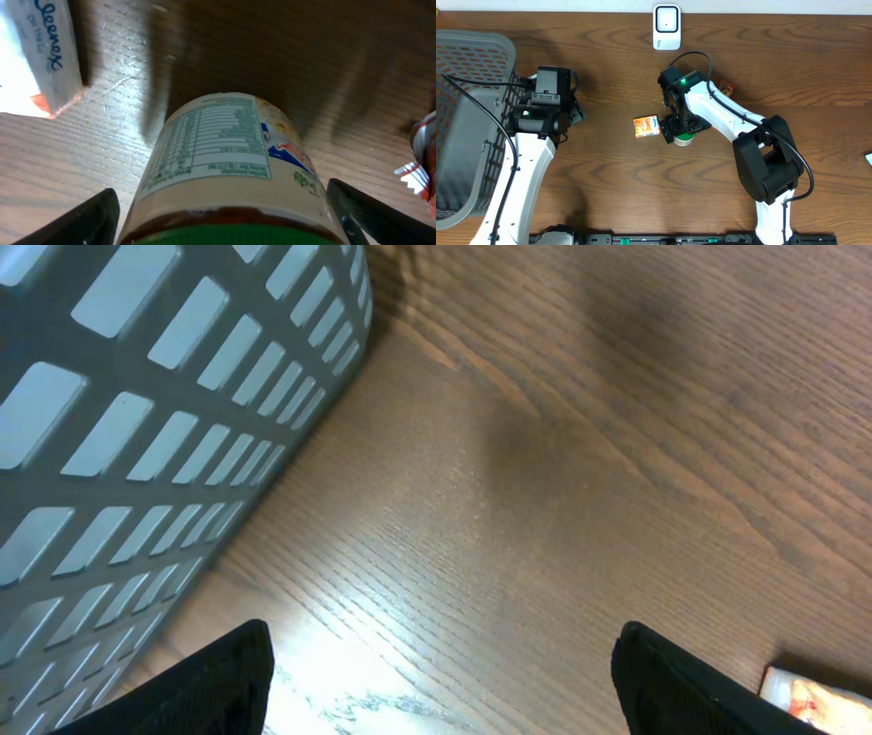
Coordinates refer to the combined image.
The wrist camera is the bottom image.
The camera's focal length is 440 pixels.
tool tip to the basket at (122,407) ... 10.0 centimeters
